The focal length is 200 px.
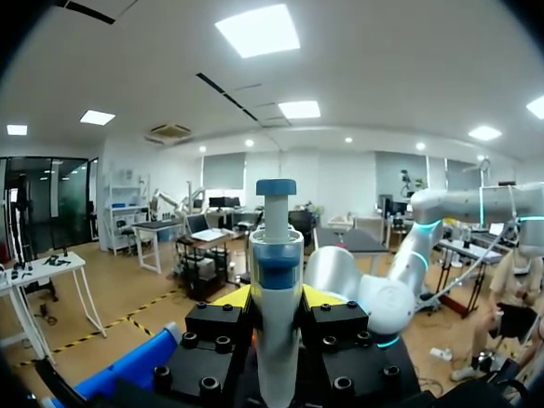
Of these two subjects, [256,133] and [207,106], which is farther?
[256,133]

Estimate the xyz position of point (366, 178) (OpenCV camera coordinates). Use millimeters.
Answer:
(2535, -709, 4869)

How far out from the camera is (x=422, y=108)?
6.729 feet

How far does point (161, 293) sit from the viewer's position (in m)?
2.044

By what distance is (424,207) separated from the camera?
439mm

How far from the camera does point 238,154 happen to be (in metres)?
5.850

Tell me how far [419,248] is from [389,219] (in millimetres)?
4415

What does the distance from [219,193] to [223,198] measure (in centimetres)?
30.5

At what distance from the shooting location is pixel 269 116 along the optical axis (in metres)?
3.322

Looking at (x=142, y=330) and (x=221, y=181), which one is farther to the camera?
(x=221, y=181)

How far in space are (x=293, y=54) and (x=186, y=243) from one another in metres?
2.207

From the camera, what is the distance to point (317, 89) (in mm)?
2243

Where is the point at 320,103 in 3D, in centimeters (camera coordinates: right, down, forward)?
(73.4, -153.2, 267.4)

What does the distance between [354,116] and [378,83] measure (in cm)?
120.3

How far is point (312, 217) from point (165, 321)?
278.3cm

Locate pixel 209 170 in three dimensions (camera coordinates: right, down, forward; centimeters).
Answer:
(-205.0, -112.0, 617.9)

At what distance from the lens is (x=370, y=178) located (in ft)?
15.893

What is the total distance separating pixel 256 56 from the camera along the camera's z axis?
5.147ft

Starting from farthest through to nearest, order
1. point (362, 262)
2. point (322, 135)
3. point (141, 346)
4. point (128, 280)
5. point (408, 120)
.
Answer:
point (322, 135), point (362, 262), point (408, 120), point (128, 280), point (141, 346)

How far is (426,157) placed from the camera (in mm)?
4322

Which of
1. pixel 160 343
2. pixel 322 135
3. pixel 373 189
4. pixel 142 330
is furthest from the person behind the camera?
pixel 373 189

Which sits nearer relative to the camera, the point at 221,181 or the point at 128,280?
the point at 128,280

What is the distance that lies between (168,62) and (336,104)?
7.748 feet
